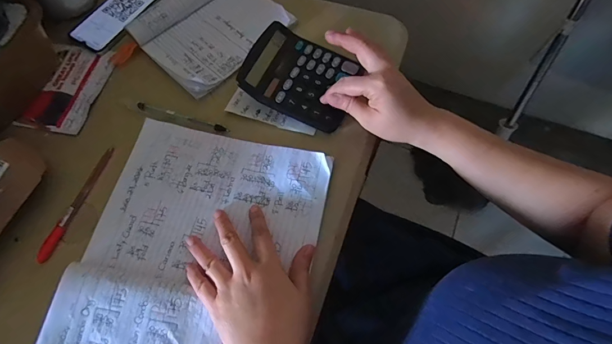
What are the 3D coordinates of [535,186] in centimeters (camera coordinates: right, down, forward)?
(23.5, 1.4, 38.3)

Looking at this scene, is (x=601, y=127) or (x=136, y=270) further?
(x=601, y=127)

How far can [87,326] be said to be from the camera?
33.8cm

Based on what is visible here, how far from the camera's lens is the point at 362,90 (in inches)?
15.82

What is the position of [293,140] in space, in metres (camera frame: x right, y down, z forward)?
(-0.018, -0.041, 0.443)

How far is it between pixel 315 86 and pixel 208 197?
19.7cm

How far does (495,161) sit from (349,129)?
165 millimetres

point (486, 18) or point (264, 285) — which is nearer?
point (264, 285)

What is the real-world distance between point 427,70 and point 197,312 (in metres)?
1.191

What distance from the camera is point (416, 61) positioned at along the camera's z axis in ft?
4.169

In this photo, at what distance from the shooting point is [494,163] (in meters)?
0.395

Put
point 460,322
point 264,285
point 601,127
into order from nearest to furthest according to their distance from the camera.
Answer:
point 460,322 → point 264,285 → point 601,127

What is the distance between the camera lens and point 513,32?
1.064 metres

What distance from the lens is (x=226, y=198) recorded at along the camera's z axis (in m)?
0.412

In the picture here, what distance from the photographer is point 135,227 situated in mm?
394

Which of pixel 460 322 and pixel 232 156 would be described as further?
pixel 232 156

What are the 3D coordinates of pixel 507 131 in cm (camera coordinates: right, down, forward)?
(52.9, -11.1, 96.8)

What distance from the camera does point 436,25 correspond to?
115.6cm

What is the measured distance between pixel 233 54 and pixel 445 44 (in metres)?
0.933

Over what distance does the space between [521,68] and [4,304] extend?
4.418 feet

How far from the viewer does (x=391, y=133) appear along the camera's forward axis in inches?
16.29

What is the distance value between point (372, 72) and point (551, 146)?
1.203 metres

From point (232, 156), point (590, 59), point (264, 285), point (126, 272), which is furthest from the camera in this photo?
point (590, 59)
